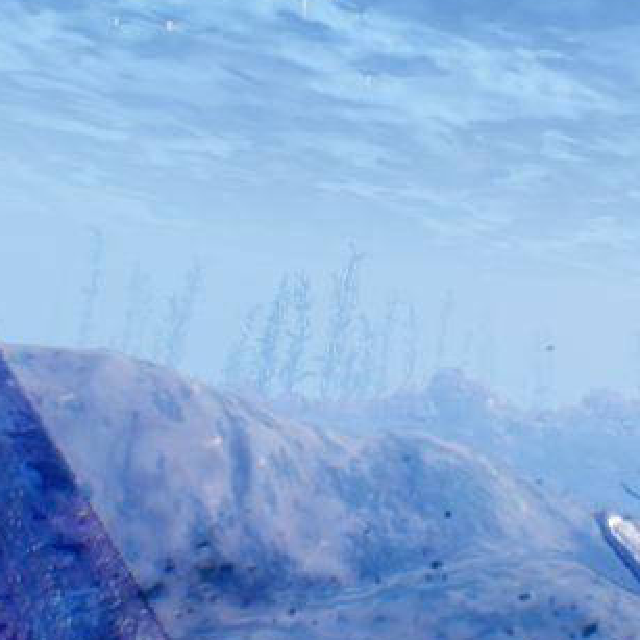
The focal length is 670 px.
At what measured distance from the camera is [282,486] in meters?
8.59

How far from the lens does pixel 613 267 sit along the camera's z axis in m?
48.8

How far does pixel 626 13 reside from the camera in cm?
1486

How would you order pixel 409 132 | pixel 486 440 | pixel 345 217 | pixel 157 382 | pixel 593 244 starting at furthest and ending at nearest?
1. pixel 345 217
2. pixel 593 244
3. pixel 409 132
4. pixel 486 440
5. pixel 157 382

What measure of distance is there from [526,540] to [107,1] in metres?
17.8

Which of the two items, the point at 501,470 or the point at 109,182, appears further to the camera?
the point at 109,182

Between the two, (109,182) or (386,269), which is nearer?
(109,182)

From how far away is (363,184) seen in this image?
35.4 meters

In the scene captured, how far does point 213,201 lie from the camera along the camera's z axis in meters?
46.4

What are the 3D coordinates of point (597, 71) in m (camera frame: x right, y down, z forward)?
(8.15, -7.29, 18.14)

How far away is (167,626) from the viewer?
19.6 feet

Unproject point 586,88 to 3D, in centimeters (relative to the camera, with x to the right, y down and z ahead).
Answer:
(832, -722, 1935)

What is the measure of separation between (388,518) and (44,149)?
3618cm

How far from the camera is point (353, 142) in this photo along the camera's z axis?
2840 cm

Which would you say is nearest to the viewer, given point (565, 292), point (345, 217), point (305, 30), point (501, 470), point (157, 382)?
point (157, 382)

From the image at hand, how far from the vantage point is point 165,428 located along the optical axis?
8.00 meters

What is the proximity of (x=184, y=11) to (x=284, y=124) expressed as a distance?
9.19m

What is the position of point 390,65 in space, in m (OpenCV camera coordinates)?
(2.27, -8.10, 19.94)

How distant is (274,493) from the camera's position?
8439mm

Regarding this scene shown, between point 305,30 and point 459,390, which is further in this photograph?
point 459,390

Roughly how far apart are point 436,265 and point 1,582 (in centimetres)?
5874

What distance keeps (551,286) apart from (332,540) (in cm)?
5971

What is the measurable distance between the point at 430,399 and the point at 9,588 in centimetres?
2240
